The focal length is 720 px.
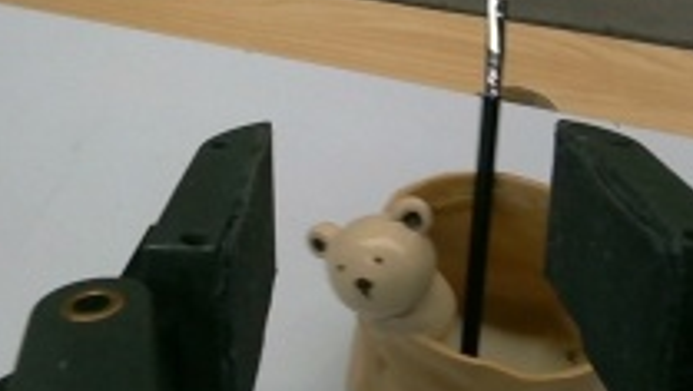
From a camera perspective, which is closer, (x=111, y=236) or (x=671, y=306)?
(x=671, y=306)

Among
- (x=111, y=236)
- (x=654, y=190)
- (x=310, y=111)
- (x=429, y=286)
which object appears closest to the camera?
(x=654, y=190)

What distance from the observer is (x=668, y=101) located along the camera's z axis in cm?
37.8

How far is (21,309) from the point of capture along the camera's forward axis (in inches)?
11.72

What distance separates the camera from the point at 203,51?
0.41 metres

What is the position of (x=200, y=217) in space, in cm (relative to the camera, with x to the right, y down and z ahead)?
(-1.6, 0.2, 7.8)

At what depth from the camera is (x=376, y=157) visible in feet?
1.11

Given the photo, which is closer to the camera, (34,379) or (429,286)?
(34,379)

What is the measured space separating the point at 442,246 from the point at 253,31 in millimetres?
264

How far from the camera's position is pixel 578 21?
1430mm

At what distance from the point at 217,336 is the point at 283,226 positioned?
242 millimetres

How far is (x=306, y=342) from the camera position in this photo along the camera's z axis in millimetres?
277

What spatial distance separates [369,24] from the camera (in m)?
0.44

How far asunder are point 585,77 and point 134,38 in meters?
0.26

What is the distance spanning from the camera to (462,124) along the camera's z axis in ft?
1.15

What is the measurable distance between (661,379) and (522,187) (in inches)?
5.77

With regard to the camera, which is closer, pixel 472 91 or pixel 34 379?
pixel 34 379

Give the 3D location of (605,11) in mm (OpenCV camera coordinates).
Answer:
(532, -378, 1446)

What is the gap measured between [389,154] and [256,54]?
111mm

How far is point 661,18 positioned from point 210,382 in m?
1.53

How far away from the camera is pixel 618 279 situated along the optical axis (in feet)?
0.27

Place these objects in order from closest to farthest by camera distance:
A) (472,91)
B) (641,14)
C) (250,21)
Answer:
(472,91)
(250,21)
(641,14)

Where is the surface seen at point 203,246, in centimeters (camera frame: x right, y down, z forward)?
(-1.4, 0.5, 7.2)
